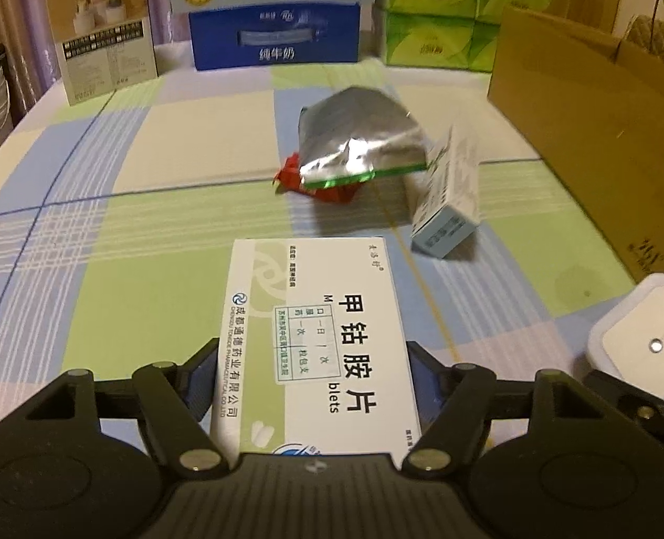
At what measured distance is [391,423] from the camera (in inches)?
4.73

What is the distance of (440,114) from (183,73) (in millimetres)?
344

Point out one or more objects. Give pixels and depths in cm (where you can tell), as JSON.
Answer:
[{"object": "red packet", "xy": [339, 194]}, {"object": "long blue-white carton", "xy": [450, 201], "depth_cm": 22.4}, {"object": "white medicine box", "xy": [318, 316], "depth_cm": 14.8}, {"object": "silver foil bag", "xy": [356, 143], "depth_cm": 23.9}, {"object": "beige box", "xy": [104, 49], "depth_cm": 38.2}, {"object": "night light", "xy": [649, 348]}]

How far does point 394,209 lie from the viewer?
11.25 inches

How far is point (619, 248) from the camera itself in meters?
0.26

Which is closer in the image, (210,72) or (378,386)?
(378,386)

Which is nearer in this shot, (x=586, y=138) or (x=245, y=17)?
(x=586, y=138)

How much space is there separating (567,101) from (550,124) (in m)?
0.04

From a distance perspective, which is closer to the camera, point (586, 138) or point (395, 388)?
point (395, 388)

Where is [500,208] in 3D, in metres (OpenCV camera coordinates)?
(0.137, -0.049, 0.295)

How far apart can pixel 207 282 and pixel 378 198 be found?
14.2 cm

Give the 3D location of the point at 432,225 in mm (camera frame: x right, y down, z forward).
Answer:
(62, -26, 235)

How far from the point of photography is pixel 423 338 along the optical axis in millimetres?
210

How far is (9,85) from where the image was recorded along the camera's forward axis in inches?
39.07

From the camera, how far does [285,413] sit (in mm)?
121

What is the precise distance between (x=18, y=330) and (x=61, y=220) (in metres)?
0.11

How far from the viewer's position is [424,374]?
4.76 inches

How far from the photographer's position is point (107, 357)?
0.621 feet
